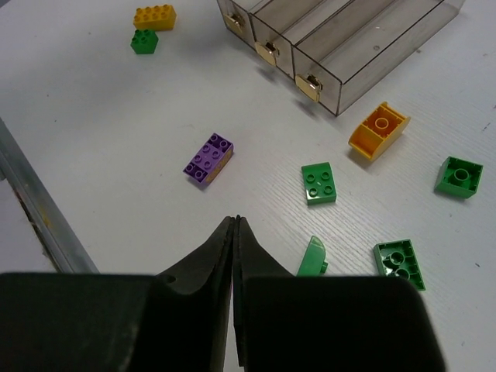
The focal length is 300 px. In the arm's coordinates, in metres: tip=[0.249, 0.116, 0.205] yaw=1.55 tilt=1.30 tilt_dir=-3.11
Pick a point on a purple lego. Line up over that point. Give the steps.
Purple lego: pixel (214, 155)
Spot straight below the gripper: (276, 276)
Offset right in the image ≈ -0.069 m
Offset up in the image ≈ 0.141 m
Image right, in the arm's axes = (cos(yaw), sin(yaw)) = (cos(1.55), sin(1.55)) = (0.021, 1.000)
Image up, in the arm's axes = (-sin(yaw), cos(yaw)) = (-1.000, 0.021)
Move = offset right * image right + offset up * image up = -0.069 * (0.021, 1.000) + 0.141 * (-1.000, 0.021) = (-0.142, -0.066) m
New position = tip + move = (0.249, 0.116) + (-0.142, -0.066) = (0.107, 0.050) m
Distance to move = sqrt((-0.142)^2 + (-0.066)^2) = 0.157 m
Already lined up (within 0.02 m)? 0.157 >= 0.02, so no
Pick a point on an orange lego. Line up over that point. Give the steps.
Orange lego: pixel (384, 124)
Spot straight below the gripper: (276, 276)
Offset right in the image ≈ 0.124 m
Offset up in the image ≈ 0.149 m
Image right, in the arm's axes = (cos(yaw), sin(yaw)) = (cos(1.55), sin(1.55)) = (0.021, 1.000)
Image up, in the arm's axes = (-sin(yaw), cos(yaw)) = (-1.000, 0.021)
Move = offset right * image right + offset up * image up = 0.124 * (0.021, 1.000) + 0.149 * (-1.000, 0.021) = (-0.146, 0.127) m
New position = tip + move = (0.249, 0.116) + (-0.146, 0.127) = (0.103, 0.243) m
Distance to move = sqrt((-0.146)^2 + 0.127^2) = 0.194 m
Already lined up (within 0.02 m)? 0.194 >= 0.02, so no
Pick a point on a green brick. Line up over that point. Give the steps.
Green brick: pixel (318, 174)
Spot straight below the gripper: (276, 276)
Offset right in the image ≈ 0.052 m
Offset up in the image ≈ 0.104 m
Image right, in the arm's axes = (cos(yaw), sin(yaw)) = (cos(1.55), sin(1.55)) = (0.021, 1.000)
Image up, in the arm's axes = (-sin(yaw), cos(yaw)) = (-1.000, 0.021)
Move = offset right * image right + offset up * image up = 0.052 * (0.021, 1.000) + 0.104 * (-1.000, 0.021) = (-0.103, 0.054) m
New position = tip + move = (0.249, 0.116) + (-0.103, 0.054) = (0.146, 0.170) m
Distance to move = sqrt((-0.103)^2 + 0.054^2) = 0.116 m
Already lined up (within 0.02 m)? 0.116 >= 0.02, so no
